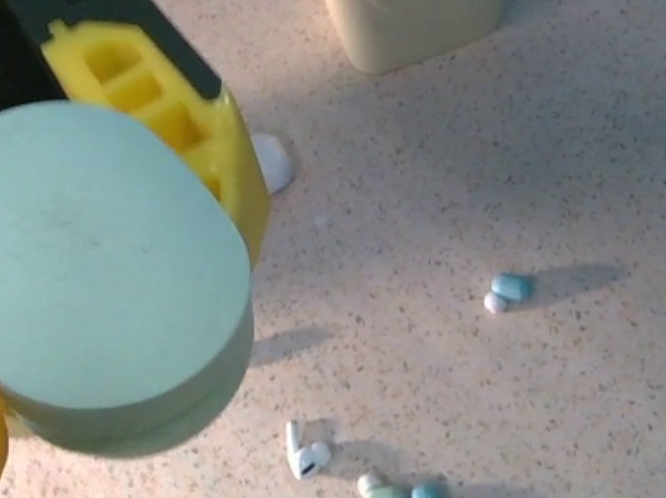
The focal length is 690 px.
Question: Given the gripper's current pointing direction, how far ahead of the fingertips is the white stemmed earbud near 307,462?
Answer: 0.183 meters

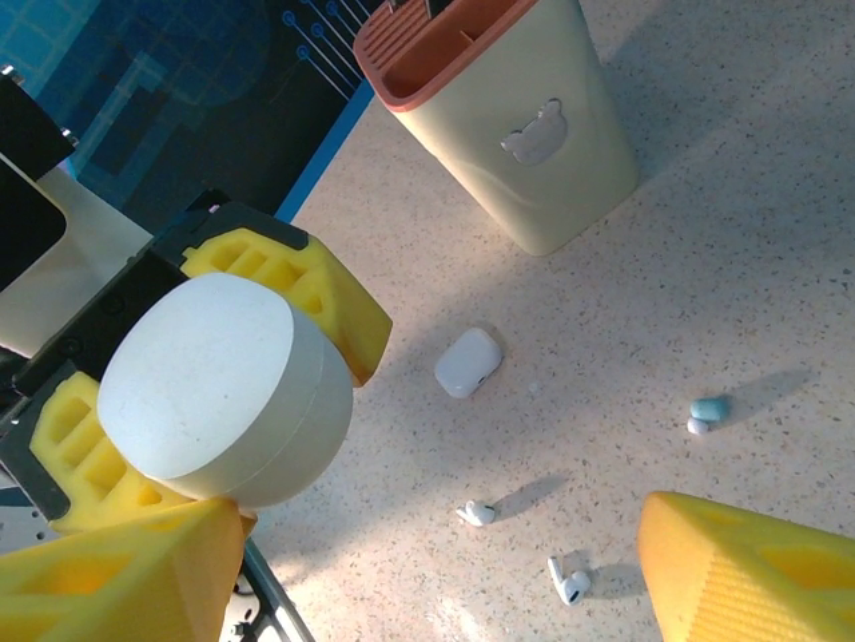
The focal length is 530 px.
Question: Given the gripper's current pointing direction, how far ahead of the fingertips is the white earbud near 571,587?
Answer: 0.158 meters

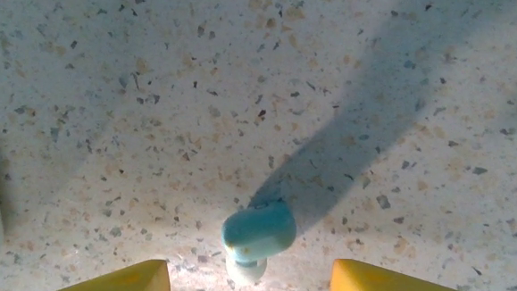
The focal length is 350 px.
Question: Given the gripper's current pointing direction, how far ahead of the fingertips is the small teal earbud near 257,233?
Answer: 0.007 meters

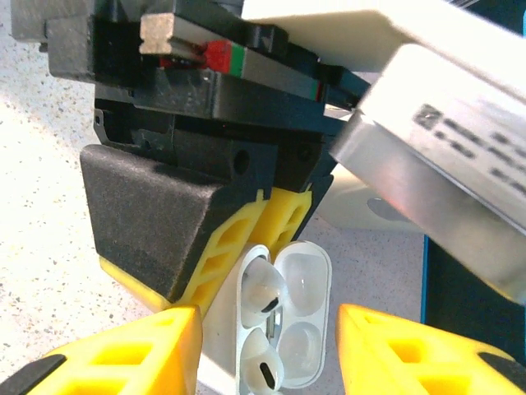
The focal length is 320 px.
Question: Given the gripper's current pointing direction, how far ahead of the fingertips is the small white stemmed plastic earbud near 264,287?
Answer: 0.015 meters

